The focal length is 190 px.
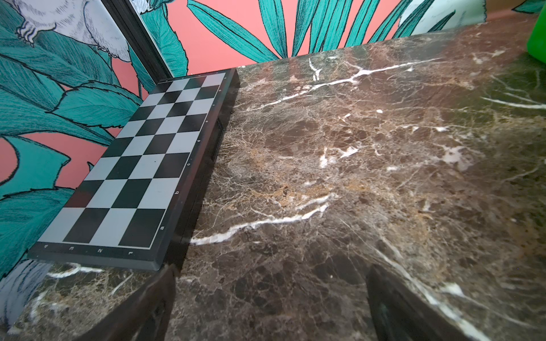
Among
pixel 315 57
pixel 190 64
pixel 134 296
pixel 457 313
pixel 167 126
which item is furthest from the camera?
pixel 190 64

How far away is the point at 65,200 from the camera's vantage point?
24.2cm

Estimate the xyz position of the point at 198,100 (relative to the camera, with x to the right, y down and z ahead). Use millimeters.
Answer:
(-99, -86, 270)

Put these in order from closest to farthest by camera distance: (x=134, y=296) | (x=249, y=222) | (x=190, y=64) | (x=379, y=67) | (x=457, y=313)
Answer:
(x=134, y=296), (x=457, y=313), (x=249, y=222), (x=379, y=67), (x=190, y=64)

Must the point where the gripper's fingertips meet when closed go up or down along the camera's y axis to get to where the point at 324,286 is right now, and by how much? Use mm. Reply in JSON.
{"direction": "down", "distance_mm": 32}

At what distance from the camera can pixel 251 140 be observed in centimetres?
24.5

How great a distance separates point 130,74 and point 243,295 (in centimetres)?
39.9

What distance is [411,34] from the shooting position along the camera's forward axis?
1.144 feet

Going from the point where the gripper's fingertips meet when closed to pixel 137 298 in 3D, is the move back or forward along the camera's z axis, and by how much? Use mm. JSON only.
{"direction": "back", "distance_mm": 23}

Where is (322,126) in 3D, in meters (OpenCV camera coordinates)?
(0.066, -0.045, 0.235)

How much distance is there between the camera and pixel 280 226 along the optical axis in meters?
0.171

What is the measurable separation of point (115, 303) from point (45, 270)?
0.338 feet

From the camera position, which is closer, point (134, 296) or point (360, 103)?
point (134, 296)

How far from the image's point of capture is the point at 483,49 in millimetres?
260

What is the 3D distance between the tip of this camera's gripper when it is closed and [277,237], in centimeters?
7.1

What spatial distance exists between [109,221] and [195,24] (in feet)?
1.126

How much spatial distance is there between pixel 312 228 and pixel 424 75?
25.1cm

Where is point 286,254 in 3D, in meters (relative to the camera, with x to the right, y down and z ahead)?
(0.015, 0.068, 0.156)

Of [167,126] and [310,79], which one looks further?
[310,79]

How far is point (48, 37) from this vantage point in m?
0.238

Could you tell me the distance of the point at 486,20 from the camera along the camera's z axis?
0.328 metres

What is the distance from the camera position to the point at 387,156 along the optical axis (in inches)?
7.54

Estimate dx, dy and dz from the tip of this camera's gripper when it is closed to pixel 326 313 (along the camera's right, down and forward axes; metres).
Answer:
(0.039, 0.043, 0.034)

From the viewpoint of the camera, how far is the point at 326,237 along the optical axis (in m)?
0.158

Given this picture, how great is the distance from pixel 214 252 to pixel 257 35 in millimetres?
359

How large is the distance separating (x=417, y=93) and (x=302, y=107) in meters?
0.140
